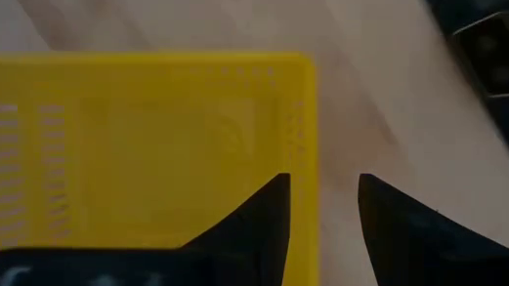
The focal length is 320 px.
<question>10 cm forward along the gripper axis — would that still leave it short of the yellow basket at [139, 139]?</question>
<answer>nope</answer>
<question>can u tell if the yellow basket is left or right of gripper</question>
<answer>left</answer>
